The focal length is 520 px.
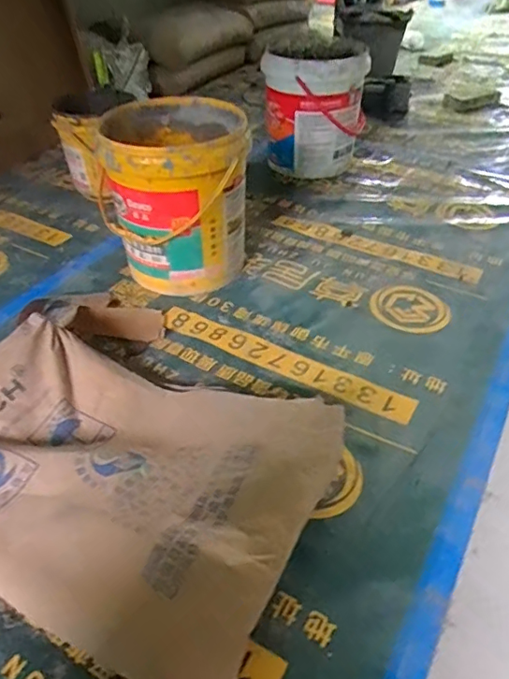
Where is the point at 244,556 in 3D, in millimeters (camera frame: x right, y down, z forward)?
(-11, 240, 579)

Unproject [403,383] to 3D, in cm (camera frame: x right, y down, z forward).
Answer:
(27.9, 8.3, 97.8)

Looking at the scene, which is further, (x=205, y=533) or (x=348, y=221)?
(x=348, y=221)

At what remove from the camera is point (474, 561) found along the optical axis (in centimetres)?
72.1

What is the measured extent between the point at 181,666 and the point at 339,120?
146.8cm

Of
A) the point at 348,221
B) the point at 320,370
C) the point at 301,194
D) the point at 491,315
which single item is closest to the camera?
the point at 320,370

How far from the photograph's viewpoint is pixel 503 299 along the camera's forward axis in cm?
115.9

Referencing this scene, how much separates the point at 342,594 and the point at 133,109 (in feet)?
3.486

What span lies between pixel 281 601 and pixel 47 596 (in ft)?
0.941

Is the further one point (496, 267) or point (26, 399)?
point (496, 267)

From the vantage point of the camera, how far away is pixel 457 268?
126.8 centimetres

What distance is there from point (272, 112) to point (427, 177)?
1.744 ft

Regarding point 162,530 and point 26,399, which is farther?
point 26,399

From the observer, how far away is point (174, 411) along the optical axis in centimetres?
88.2

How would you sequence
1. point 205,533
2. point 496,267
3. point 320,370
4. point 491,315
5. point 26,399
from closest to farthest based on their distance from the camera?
point 205,533 → point 26,399 → point 320,370 → point 491,315 → point 496,267

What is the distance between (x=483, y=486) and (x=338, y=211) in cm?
89.4

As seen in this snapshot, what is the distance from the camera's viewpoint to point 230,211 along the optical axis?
3.710 ft

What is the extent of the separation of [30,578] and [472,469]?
25.74 inches

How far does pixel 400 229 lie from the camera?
1410 millimetres

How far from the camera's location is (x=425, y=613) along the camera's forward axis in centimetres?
67.1

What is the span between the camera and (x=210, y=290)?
3.942ft

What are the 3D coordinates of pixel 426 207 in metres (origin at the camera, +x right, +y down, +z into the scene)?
(0.497, -0.384, 1.514)

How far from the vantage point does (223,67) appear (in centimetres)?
265.4
